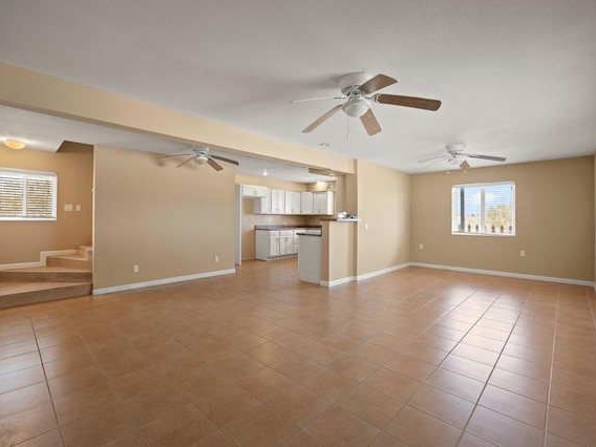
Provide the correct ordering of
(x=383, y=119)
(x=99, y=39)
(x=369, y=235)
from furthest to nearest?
(x=369, y=235)
(x=383, y=119)
(x=99, y=39)

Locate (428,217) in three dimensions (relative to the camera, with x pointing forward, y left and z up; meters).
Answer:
(7.86, -3.45, 0.15)

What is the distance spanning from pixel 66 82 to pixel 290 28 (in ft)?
7.13

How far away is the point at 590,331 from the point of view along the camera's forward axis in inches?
138

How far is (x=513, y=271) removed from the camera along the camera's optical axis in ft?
21.9

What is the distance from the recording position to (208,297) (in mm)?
4641

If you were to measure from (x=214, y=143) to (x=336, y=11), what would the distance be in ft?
7.72

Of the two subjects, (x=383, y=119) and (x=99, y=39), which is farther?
(x=383, y=119)

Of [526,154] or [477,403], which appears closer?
[477,403]

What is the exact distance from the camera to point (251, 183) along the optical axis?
28.0ft

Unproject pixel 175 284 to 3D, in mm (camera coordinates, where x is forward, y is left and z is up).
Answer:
(5476, 2393, -1197)

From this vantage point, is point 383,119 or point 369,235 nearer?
point 383,119

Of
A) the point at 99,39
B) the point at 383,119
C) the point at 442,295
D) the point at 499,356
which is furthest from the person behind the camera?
the point at 442,295

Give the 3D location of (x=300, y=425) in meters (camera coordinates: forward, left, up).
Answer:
(1.78, -0.01, -1.25)

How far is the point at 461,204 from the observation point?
7.45 metres

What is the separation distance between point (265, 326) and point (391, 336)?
1.42 meters

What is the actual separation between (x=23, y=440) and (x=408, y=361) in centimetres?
280

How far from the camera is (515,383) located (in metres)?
2.35

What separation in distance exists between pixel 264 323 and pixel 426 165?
5.21 m

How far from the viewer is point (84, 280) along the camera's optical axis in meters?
4.76

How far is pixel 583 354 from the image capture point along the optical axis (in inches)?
115

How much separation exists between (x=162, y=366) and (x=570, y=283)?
7.50 metres

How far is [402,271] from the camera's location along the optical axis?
730cm
